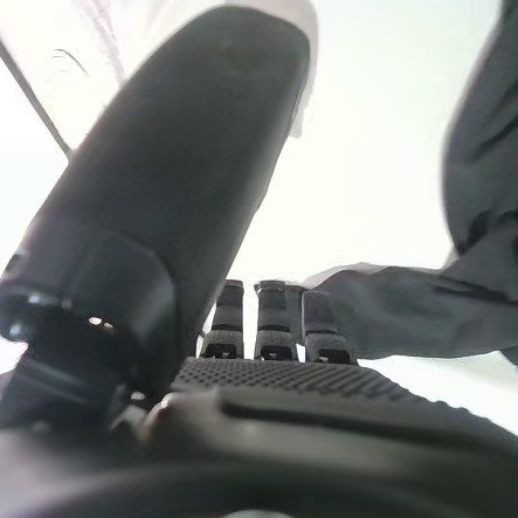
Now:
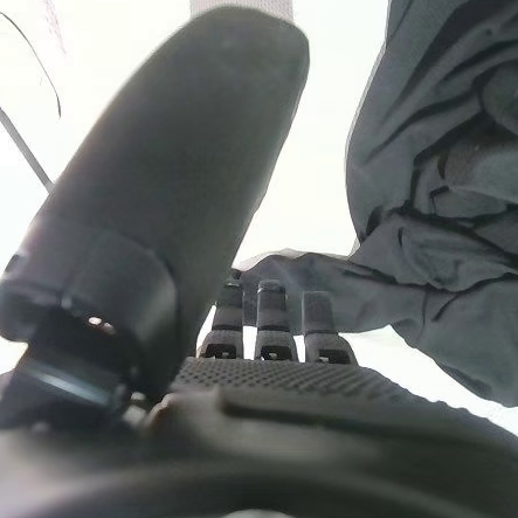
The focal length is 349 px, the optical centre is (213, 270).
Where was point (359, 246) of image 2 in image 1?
[457, 258]
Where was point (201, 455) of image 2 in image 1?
on the gripper
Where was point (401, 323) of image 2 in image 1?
[515, 348]
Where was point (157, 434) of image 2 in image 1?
on the gripper
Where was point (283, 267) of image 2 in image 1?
[358, 283]
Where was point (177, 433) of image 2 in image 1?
on the gripper
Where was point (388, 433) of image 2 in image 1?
on the gripper
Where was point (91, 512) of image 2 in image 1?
on the gripper
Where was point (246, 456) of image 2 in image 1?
on the gripper
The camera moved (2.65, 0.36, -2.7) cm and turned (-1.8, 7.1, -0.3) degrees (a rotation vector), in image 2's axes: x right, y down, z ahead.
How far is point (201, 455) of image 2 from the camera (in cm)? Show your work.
Same point in image 1: it moves with the camera, so can't triangulate
Estimated depth ≈ 4.5 cm
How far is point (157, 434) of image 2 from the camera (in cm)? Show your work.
Same point in image 1: it moves with the camera, so can't triangulate
Estimated depth ≈ 4.9 cm
